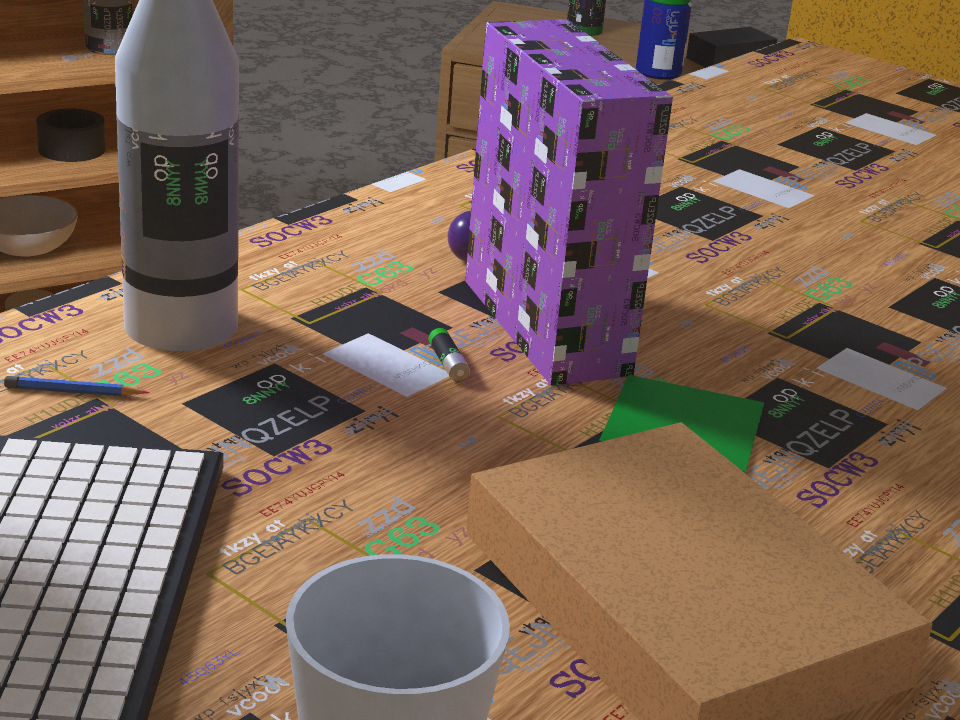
**Question:** Compare the depth of point (x=253, y=206) and the pencil at (x=70, y=386). Which is farther?
**Answer:** point (x=253, y=206)

**Question:** What's the distance to the box at (x=565, y=197) from the camera position? Give it in cm.
**Answer:** 97.6 centimetres

**Question:** Guess how far the tile at (x=690, y=407) is from the lens. Give it in cm.
**Answer:** 101.6 centimetres

**Question:** Hey, which is nearer the camera, point (x=395, y=149) or point (x=121, y=23)?
**Answer:** point (x=121, y=23)

**Question:** is point (x=481, y=517) behind point (x=828, y=225) depth-wise
(Y/N)
**Answer:** N

**Question:** Depth reading at point (x=461, y=367)? Give it in cm.
**Answer:** 102.2 centimetres

